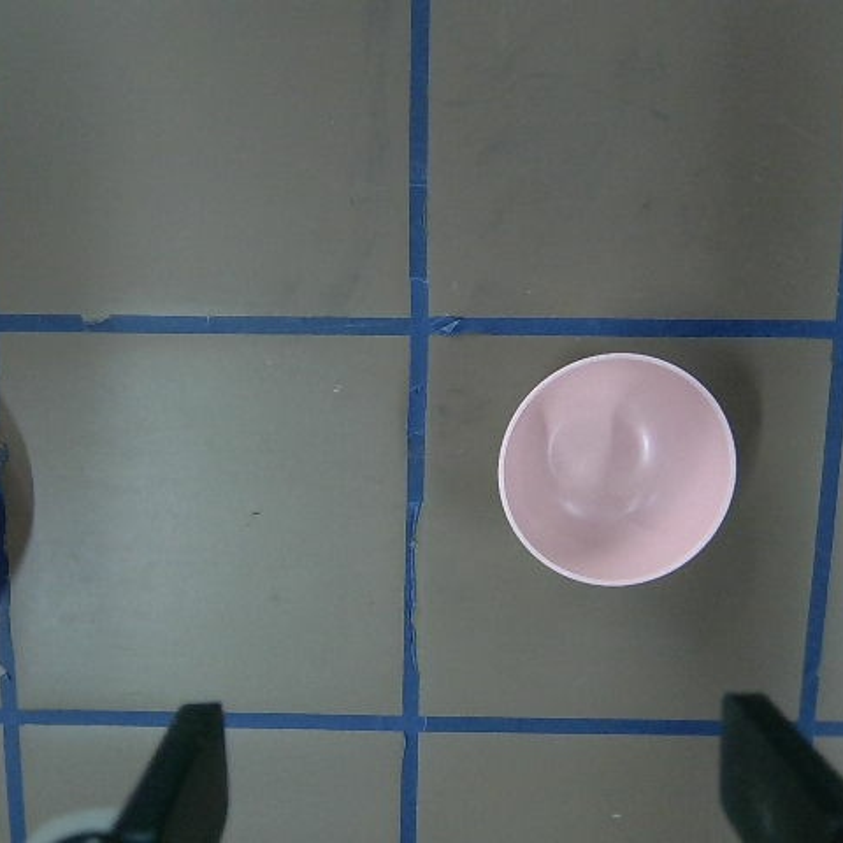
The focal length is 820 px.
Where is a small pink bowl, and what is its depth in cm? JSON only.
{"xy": [617, 464], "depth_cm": 45.7}
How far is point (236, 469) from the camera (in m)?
0.46
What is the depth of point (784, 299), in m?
0.45
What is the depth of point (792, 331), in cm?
44.8
